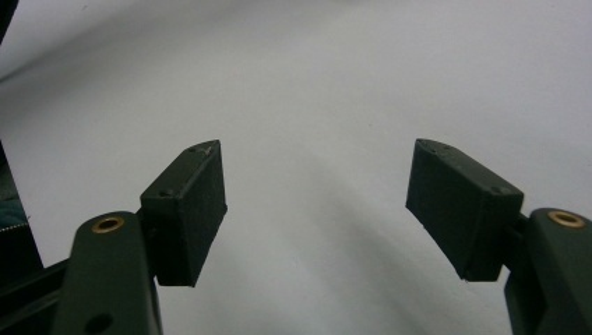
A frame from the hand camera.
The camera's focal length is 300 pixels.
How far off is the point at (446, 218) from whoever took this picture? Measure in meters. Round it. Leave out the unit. 0.08
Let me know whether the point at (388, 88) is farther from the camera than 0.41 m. No.
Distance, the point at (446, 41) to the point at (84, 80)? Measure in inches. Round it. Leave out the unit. 12
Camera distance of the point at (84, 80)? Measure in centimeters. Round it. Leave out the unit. 28
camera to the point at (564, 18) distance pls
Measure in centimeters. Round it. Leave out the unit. 18
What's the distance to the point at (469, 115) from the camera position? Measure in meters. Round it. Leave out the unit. 0.16
